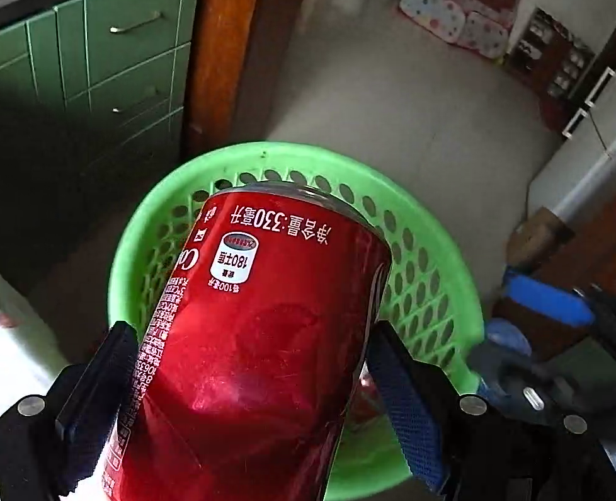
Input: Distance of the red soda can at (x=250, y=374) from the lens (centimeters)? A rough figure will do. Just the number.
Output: 9
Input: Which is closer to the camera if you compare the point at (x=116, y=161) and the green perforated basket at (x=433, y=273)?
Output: green perforated basket at (x=433, y=273)
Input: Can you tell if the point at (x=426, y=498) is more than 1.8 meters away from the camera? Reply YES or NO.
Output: NO
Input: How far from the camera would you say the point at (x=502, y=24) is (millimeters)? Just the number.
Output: 3002
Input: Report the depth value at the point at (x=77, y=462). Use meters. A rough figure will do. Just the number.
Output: 0.06
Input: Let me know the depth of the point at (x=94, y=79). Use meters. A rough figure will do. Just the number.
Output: 0.64
